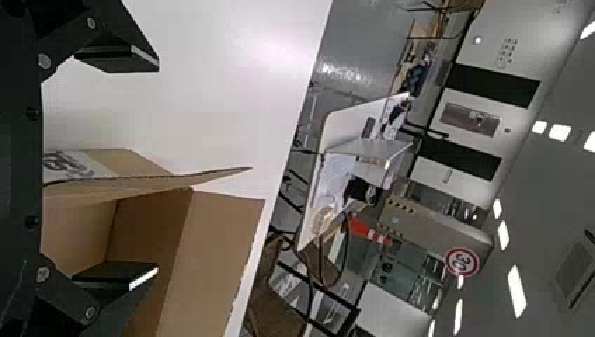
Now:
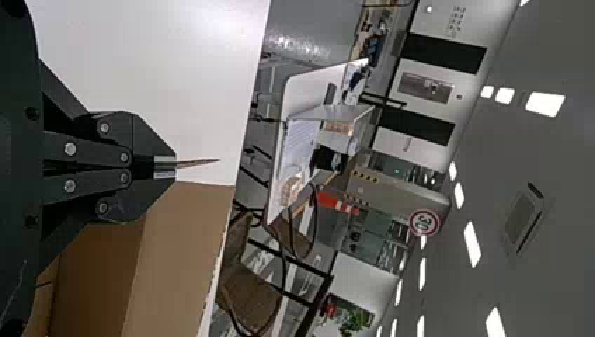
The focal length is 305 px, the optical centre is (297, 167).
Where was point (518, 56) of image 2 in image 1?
[577, 92]
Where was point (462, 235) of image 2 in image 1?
[505, 279]
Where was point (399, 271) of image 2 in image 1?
[432, 310]
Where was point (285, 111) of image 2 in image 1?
[323, 144]
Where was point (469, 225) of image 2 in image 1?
[513, 269]
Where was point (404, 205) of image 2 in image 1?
[441, 240]
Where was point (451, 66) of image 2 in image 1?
[499, 98]
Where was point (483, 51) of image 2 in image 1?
[536, 84]
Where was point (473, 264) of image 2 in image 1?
[517, 314]
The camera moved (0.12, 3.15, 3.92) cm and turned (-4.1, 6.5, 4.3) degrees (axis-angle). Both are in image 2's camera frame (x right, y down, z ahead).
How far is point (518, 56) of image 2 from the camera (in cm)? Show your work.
In image 1: (577, 92)
Lens distortion: small
With the camera's turn undone = (577, 92) rotated by (4.1, -6.5, -4.3) degrees = (518, 58)
Disparity in y = 58 - 56 = 2 px, too small to triangulate
Depth ≈ 650.8 cm
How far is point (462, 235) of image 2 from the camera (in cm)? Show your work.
In image 1: (505, 279)
Lens distortion: small
With the camera's turn undone = (505, 279) rotated by (4.1, -6.5, -4.3) degrees = (460, 235)
Disparity in x = 460 - 462 = -2 px, too small to triangulate
Depth ≈ 592.5 cm
